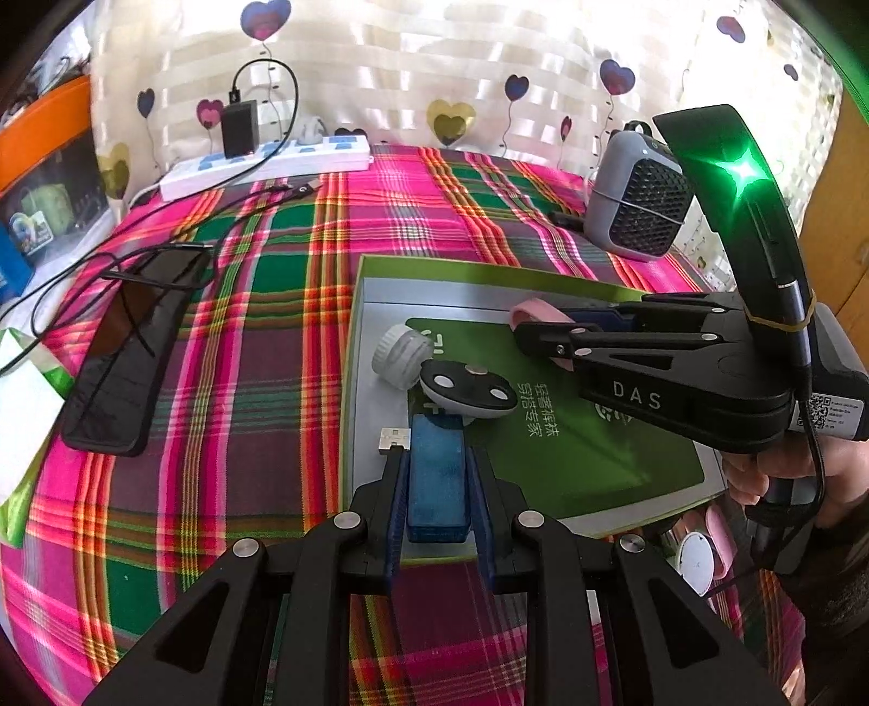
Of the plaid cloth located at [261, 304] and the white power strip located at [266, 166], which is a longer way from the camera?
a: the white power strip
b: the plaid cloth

a

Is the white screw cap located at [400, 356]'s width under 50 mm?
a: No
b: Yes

b

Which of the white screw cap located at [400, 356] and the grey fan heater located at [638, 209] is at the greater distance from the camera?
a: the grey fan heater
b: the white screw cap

a

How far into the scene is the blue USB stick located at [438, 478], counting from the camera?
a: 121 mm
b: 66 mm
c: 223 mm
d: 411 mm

a

